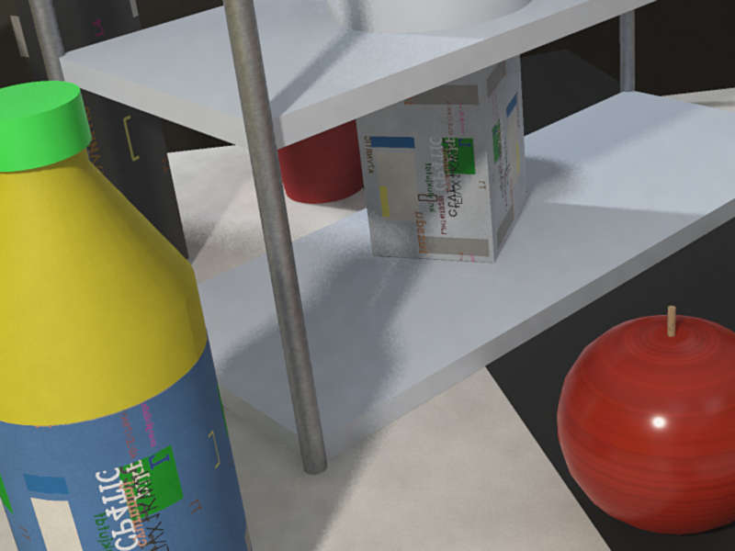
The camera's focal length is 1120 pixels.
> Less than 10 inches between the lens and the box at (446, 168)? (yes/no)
No.
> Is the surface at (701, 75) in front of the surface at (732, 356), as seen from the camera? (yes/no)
No.
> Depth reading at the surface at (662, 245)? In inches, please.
21.9 inches.
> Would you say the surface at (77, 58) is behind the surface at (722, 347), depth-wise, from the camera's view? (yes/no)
Yes.
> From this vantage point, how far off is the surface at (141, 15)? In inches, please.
38.2 inches.
